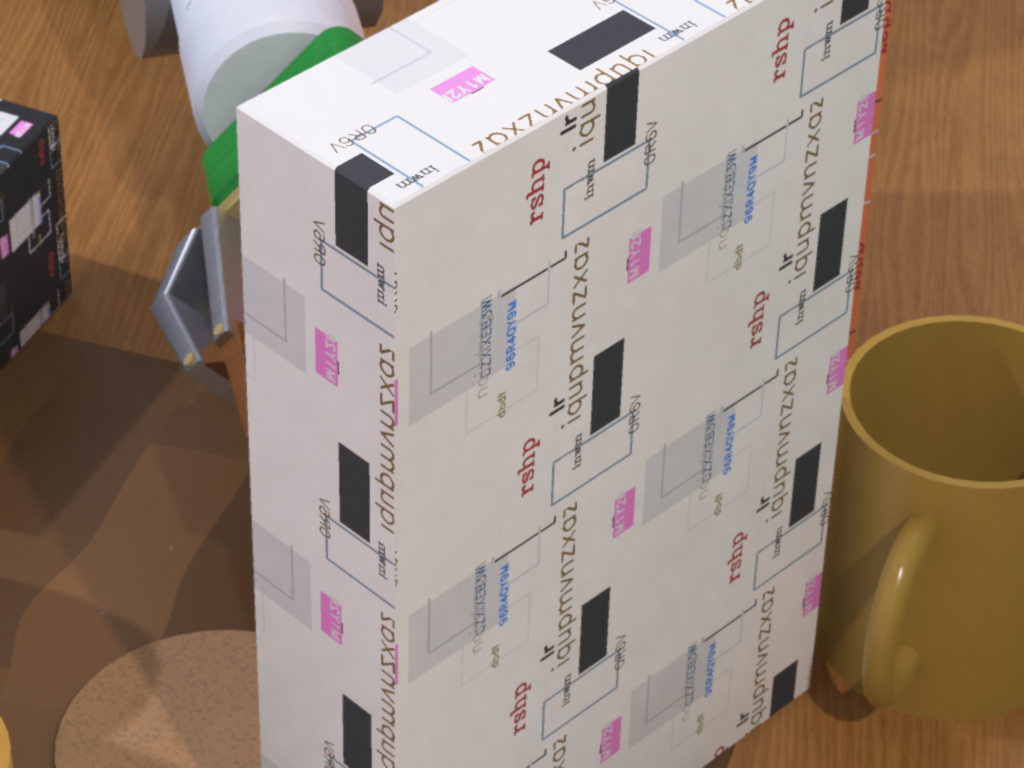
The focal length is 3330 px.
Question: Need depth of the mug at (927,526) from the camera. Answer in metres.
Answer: About 1.014 metres

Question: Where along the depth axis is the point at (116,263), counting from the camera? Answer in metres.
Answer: About 1.246 metres

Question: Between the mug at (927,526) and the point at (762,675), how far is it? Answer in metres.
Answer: About 0.078 metres

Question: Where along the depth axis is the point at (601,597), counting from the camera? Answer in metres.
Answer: About 0.954 metres

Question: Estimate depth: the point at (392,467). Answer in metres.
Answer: About 0.847 metres

